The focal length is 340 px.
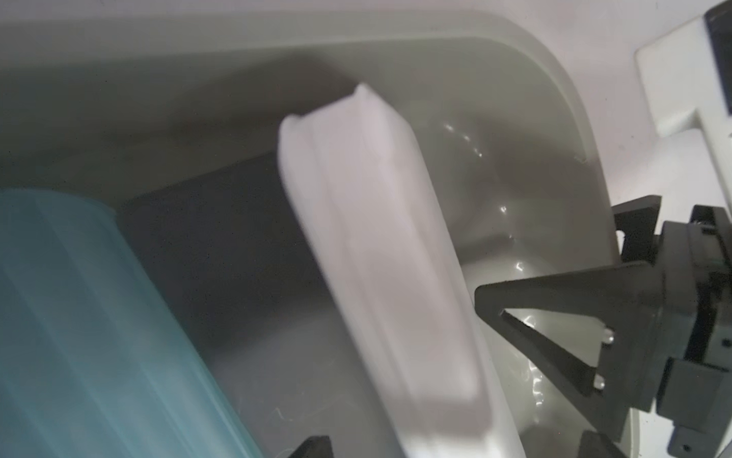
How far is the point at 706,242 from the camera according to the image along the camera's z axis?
115 millimetres

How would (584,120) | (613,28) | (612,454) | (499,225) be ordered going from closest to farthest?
(612,454), (584,120), (499,225), (613,28)

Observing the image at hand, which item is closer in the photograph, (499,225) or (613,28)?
(499,225)

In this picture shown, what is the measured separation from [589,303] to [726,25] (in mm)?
93

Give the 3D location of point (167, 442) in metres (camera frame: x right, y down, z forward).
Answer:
(-0.069, 0.071, 0.134)

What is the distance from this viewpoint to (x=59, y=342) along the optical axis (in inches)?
4.85

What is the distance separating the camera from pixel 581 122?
0.441ft

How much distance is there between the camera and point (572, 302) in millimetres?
120

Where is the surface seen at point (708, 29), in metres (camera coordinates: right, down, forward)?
(0.107, -0.059, 0.092)

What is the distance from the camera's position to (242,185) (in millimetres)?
157

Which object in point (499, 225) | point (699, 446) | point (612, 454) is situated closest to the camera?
point (612, 454)

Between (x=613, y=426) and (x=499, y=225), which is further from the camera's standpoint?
(x=499, y=225)

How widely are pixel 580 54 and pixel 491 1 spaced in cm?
8.5

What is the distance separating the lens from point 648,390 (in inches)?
4.13

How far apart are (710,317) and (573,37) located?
8.31 inches

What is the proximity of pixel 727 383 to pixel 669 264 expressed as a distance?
3.8cm

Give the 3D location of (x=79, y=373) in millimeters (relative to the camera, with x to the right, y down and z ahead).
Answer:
(-89, 43, 125)

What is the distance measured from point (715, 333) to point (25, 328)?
20.9cm

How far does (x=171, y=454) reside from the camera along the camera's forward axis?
135 millimetres

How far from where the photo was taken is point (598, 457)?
0.069 metres

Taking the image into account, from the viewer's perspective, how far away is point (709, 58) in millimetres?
93

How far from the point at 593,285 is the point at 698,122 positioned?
0.062m

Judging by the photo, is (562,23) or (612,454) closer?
(612,454)
